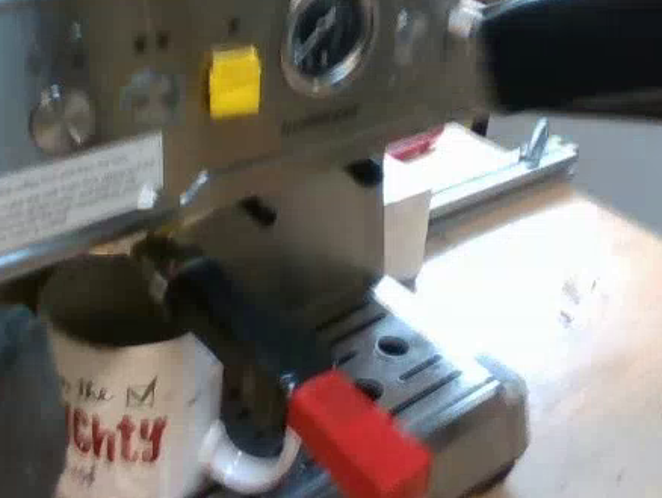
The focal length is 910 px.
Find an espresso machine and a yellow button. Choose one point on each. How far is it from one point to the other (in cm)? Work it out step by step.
Espresso machine: at (150, 29), depth ≈ 27.7 cm
Yellow button: at (233, 80), depth ≈ 30.2 cm
Difference in the image plane ≈ 2.6 cm
Depth difference = 30.2 - 27.7 = 2.5 cm
Straight-line distance = sqrt(difference in the image plane^2 + depth difference^2) = sqrt(2.6^2 + 2.5^2) = 3.6 cm
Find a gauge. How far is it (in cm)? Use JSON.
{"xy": [328, 32], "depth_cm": 32.9}
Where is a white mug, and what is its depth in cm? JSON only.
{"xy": [127, 413], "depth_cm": 38.2}
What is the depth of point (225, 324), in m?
0.32
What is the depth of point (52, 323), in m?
0.38
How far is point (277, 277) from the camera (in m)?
0.52
